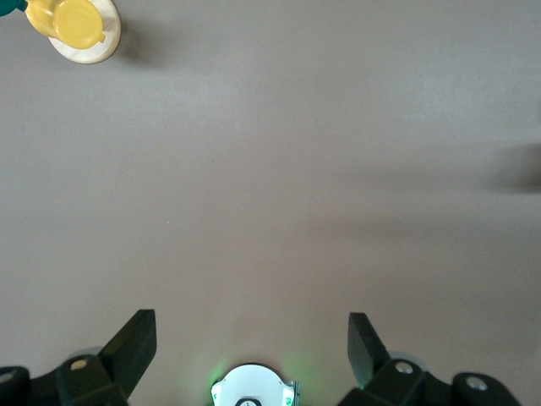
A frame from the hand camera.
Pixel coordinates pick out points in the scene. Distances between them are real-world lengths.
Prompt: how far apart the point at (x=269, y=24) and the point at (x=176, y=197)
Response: 0.362 m.

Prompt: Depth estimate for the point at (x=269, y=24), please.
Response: 0.571 m.

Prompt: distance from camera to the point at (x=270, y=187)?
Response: 0.637 m.

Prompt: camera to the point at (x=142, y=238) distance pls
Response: 0.669 m.

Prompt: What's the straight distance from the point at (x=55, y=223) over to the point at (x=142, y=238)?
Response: 0.182 m.

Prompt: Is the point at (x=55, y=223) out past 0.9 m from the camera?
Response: Nope.

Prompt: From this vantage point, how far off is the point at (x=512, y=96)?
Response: 0.586 m.

